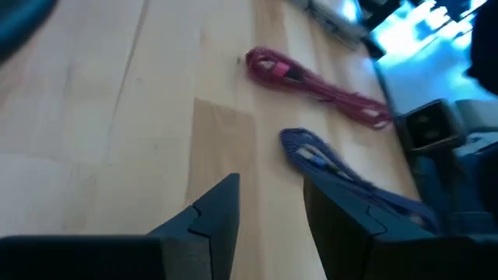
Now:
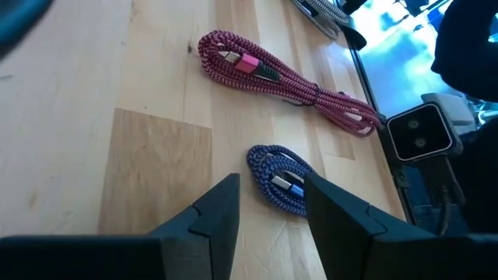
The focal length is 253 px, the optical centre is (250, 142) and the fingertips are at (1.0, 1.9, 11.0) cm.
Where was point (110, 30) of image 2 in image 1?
[188, 49]
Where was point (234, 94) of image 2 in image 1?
[270, 91]
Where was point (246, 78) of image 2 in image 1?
[279, 80]
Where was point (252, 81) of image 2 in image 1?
[284, 82]
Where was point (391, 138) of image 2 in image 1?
[407, 131]
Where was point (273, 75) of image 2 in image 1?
[300, 77]
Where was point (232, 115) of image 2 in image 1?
[269, 106]
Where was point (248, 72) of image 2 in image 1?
[281, 76]
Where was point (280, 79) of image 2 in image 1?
[305, 81]
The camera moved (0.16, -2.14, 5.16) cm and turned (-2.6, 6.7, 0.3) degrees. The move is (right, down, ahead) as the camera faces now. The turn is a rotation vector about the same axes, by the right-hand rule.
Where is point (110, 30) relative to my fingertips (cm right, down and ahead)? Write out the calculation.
In image 1: (188, 49)
Lens distortion: small
Corrected for the turn = (188, 49) rotated by (2.6, -6.7, -0.3) degrees = (154, 32)
Shift in x = 154 − 110 = 44 px
Pixels from centre = 154 − 250 = -96 px
Depth = (focal length × move right − pixels from centre × move ahead) / shift = (253 × 0.16 − (-96) × 5.16) / 44 = (40.48 − (-495.36)) / 44 = 535.84 / 44 = 12.2 cm
Right of the camera = (x − centre x) × depth / focal length = (110 − 250) × 12.2 / 253 = -6.8 cm
Down from the camera = (y − centre y) × depth / focal length = (30 − 142) × 12.2 / 253 = -5.4 cm
Offset = (right, down, depth) − fingertips = (-6.8, -5.4, 12.2) − (1.0, 1.9, 11.0) = (-7.8, -7.3, 1.2) cm
Between the fingers? no
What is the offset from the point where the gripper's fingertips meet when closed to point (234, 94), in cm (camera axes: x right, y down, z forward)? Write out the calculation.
In image 1: (270, 91)
Lens distortion: small
Corrected for the turn = (270, 91) rotated by (2.6, -6.7, -0.3) degrees = (240, 79)
Shift in y = 79 − 94 = -15 px
Pixels from centre = 79 − 142 = -63 px
Depth = (focal length × move down − pixels from centre × move ahead) / shift = (253 × (-2.14) − (-63) × 5.16) / (-15) = (-541.42 − (-325.08)) / (-15) = -216.34 / (-15) = 14.4 cm
Right of the camera = (x − centre x) × depth / focal length = (234 − 250) × 14.4 / 253 = -0.9 cm
Down from the camera = (y − centre y) × depth / focal length = (94 − 142) × 14.4 / 253 = -2.7 cm
Offset = (right, down, depth) − fingertips = (-0.9, -2.7, 14.4) − (1.0, 1.9, 11.0) = (-1.9, -4.6, 3.4) cm
Between the fingers? no
